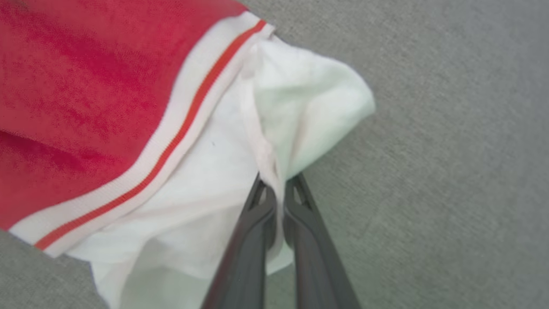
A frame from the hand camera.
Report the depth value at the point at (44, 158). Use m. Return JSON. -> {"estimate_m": 0.126}
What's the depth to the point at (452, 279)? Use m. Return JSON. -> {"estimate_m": 0.135}
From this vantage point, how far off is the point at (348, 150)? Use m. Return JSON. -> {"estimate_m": 0.137}
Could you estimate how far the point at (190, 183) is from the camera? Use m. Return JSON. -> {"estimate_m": 0.128}
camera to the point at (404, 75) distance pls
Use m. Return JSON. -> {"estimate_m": 0.147}
